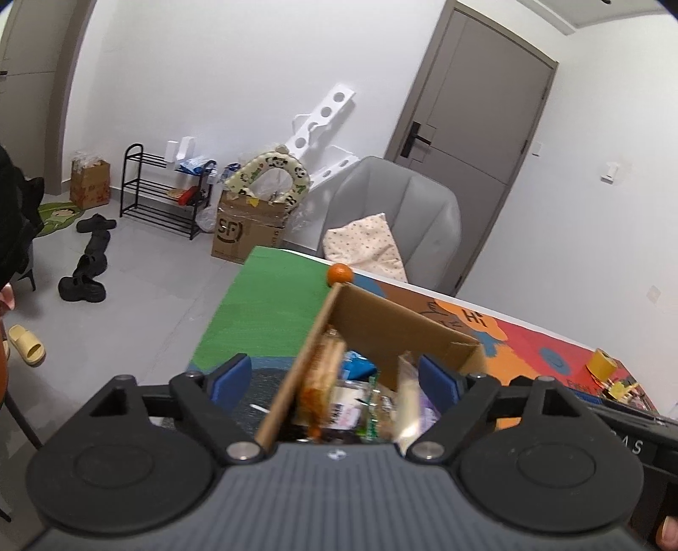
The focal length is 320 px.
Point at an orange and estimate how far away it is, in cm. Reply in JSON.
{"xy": [337, 272], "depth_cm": 48.9}
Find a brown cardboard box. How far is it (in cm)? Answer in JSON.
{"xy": [90, 184], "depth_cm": 166.0}
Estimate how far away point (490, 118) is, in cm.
164.6
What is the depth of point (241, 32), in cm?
141.8
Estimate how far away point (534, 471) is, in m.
0.05
